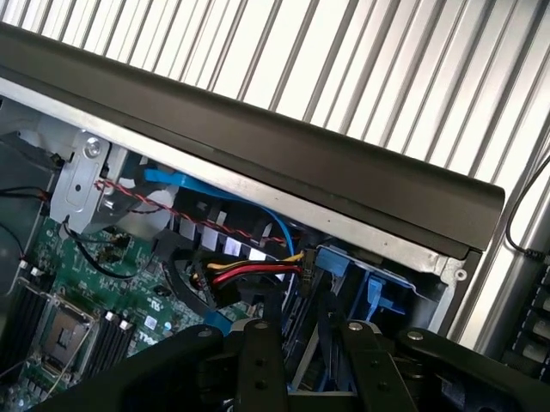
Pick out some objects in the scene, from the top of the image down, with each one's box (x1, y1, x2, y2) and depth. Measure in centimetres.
black cable: [505, 155, 550, 264]; 27.3 cm
red black twisted wire: [95, 180, 286, 244]; 24.9 cm
green motherboard: [4, 219, 251, 410]; 36.4 cm
black cable: [75, 240, 136, 280]; 36.6 cm
black RAM slot: [0, 276, 54, 385]; 40.9 cm
CPU socket: [42, 308, 89, 374]; 39.1 cm
black RAM slot: [83, 318, 134, 379]; 37.1 cm

